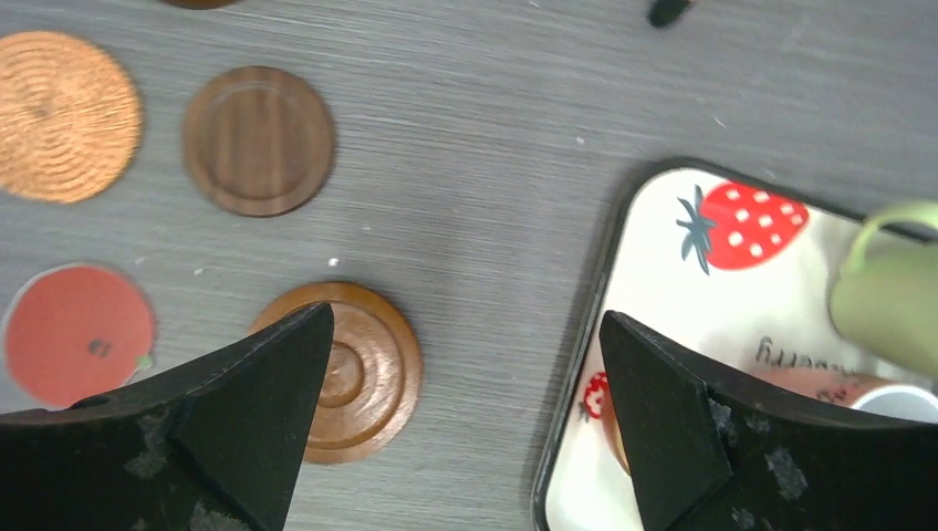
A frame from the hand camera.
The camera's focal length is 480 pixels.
Prompt: Would pulling the dark brown round wooden coaster at x=259, y=132 to the left bring it closer to the centre of the photo?
Options: yes | no
Response: no

Prompt: Would a gripper entering from the left border of the photo reach the large brown coaster at x=70, y=102 sooner than one entering from the right border?
Options: yes | no
Response: yes

